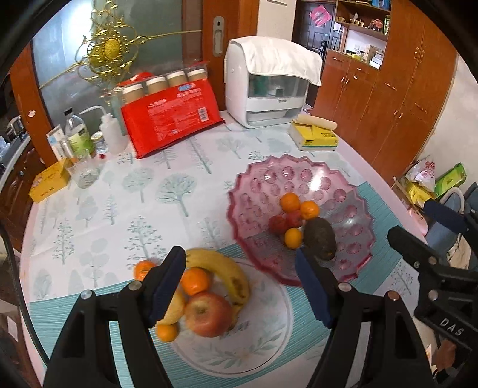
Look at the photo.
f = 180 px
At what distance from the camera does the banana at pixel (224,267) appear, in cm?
The depth is 26.4 cm.
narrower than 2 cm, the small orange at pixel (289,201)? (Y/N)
N
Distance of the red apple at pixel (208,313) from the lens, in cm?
19.8 cm.
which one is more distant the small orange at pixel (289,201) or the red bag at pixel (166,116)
the red bag
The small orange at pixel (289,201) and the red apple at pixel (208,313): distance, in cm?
24.2 cm
